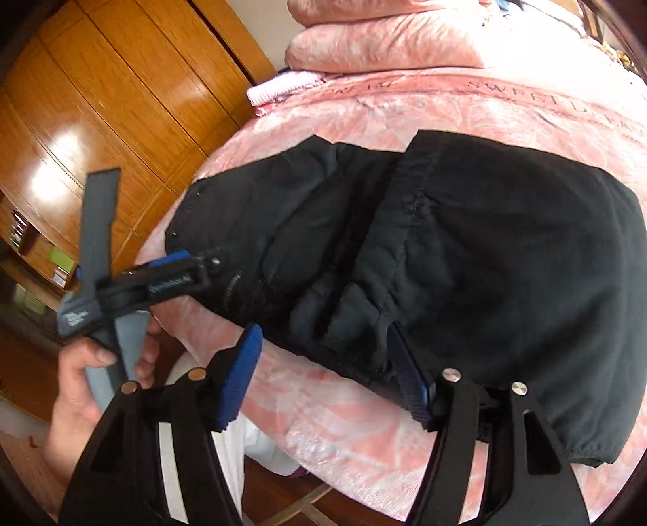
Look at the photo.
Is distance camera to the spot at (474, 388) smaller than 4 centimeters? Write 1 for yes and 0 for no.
0
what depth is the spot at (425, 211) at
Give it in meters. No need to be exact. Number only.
0.16
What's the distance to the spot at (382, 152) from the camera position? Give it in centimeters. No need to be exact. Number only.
24
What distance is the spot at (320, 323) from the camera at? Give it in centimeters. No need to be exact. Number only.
17
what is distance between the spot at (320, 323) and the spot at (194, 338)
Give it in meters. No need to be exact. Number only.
0.19
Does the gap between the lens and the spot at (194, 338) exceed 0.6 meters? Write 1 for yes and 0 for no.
0
